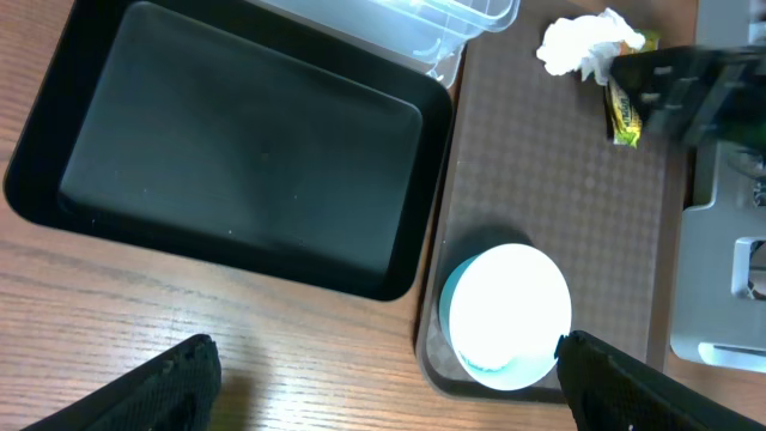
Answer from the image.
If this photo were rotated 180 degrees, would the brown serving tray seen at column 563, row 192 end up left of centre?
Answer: yes
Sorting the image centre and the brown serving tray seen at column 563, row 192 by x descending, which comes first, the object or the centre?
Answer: the object
